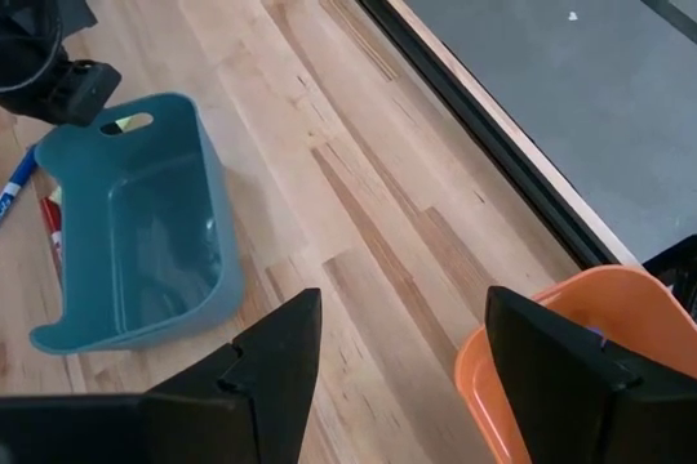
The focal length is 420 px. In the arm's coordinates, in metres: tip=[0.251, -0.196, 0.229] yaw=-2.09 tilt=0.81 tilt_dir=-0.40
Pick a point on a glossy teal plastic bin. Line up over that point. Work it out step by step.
Glossy teal plastic bin: pixel (152, 276)
Spot straight below the gripper: (421, 388)
Error right in the picture ≈ -0.241 m
Error up in the picture ≈ 0.096 m
Picture right, in the arm's axes = (cos(yaw), sin(yaw)) = (cos(-2.09), sin(-2.09)) = (-0.496, -0.868)
Picture up, in the arm's axes = (-sin(yaw), cos(yaw)) = (0.868, -0.496)
Move = error right × picture right + error up × picture up = -0.241 × (-0.496, -0.868) + 0.096 × (0.868, -0.496) = (0.203, 0.162) m
New position = tip + move = (0.251, -0.196) + (0.203, 0.162) = (0.454, -0.034) m
Length of the move = √(0.203² + 0.162²) = 0.260 m
Lined up before the move (within 0.02 m)? 0.260 ≥ 0.02, so no
